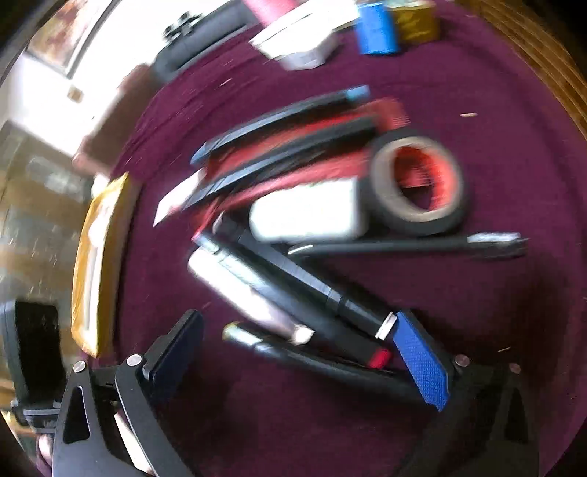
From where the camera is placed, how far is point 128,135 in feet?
3.466

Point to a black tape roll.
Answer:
(415,184)

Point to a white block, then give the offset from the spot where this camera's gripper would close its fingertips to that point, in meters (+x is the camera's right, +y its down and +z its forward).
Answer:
[308,213], offset (0.006, -0.055, -0.015)

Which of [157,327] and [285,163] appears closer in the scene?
[285,163]

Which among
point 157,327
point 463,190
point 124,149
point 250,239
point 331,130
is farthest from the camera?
point 124,149

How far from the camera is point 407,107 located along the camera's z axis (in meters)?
0.133

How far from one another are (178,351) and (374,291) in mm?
101

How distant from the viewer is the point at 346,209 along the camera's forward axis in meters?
0.106

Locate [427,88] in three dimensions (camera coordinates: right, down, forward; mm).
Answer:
(111, -133, 128)

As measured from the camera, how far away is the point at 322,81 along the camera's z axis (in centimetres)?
17.8

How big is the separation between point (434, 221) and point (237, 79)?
0.326 m

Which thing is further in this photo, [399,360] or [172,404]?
[172,404]

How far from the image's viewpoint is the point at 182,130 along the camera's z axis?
28.1 cm

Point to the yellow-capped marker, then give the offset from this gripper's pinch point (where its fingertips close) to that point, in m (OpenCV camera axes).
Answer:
(257, 339), offset (-0.022, 0.014, -0.012)

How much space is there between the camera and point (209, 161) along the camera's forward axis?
6.14 inches

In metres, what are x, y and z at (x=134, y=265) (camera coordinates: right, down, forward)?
(-0.208, 0.022, 0.239)

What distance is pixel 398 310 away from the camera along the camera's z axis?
10.7 cm

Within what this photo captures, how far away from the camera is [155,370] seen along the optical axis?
60mm

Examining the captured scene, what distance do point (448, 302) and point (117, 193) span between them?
0.397 m

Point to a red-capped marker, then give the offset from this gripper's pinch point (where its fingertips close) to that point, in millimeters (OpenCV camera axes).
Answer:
(378,358), offset (40, 18, -32)

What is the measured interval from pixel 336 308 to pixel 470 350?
0.261 ft
